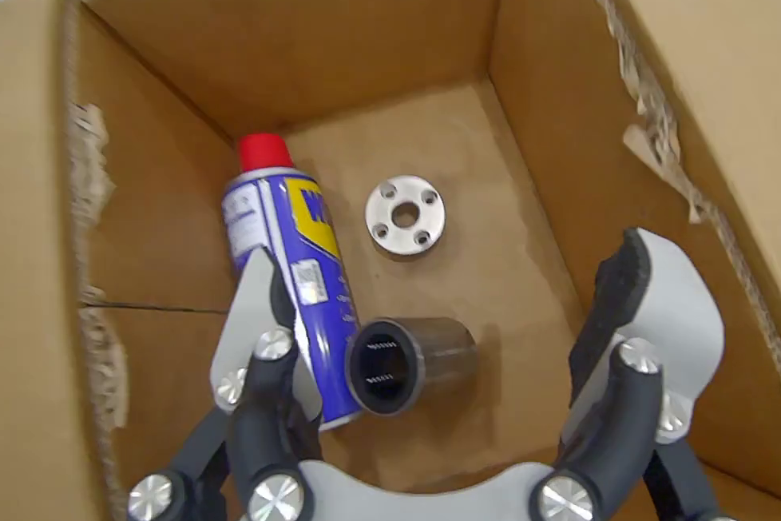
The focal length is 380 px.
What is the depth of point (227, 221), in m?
0.23
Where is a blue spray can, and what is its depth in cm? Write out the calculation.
Location: (275, 208)
Edge pixels: (249, 135), (338, 425)
Span in the image = sqrt((338 - 249)**2 + (425 - 135)**2) = 303 px
Physical span ~ 19.1 cm
Distance from the camera = focal length * physical span / span in the image = 380 * 19.1 / 303 = 24.0 cm
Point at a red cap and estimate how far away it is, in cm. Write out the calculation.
Location: (257, 150)
Edge pixels: (238, 154), (287, 149)
Span in the image = sqrt((287 - 238)**2 + (154 - 149)**2) = 49 px
Physical span ~ 3.2 cm
Distance from the camera = focal length * physical span / span in the image = 380 * 3.2 / 49 = 24.8 cm
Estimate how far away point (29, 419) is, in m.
0.11
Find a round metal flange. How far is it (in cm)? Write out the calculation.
Location: (406, 217)
Edge pixels: (405, 175), (405, 256)
Span in the image = 256 - 175 = 81 px
Physical span ~ 5.7 cm
Distance from the camera = focal length * physical span / span in the image = 380 * 5.7 / 81 = 26.7 cm
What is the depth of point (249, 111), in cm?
27.6
